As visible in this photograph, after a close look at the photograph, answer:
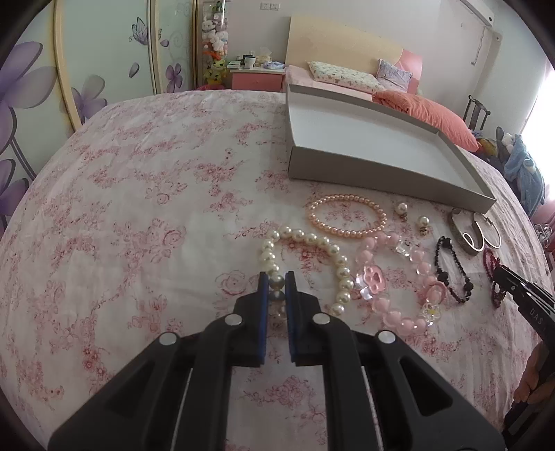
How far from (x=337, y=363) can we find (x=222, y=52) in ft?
7.006

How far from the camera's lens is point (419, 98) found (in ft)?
3.201

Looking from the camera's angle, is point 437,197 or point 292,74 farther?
point 292,74

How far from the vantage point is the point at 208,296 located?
0.121 metres

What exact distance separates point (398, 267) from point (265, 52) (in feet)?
7.116

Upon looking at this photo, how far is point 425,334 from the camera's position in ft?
0.379

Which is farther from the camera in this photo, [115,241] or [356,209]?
[356,209]

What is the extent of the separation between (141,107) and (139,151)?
17.7cm

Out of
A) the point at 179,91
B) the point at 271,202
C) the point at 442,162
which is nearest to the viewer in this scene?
the point at 271,202

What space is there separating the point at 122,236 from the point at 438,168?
1.365 ft

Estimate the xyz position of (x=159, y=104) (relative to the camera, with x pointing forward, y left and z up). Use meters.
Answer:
(0.288, 0.207, 0.215)

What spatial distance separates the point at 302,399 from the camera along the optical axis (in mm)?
90

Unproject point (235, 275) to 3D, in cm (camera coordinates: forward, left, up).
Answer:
(13.2, 2.6, -3.1)

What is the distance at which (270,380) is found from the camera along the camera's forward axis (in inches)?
3.77

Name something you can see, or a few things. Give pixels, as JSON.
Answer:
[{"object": "white pearl bracelet", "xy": [327, 247]}]

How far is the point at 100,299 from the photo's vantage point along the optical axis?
4.08 inches

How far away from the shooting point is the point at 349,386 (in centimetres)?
4.2

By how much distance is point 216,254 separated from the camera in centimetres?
13.9
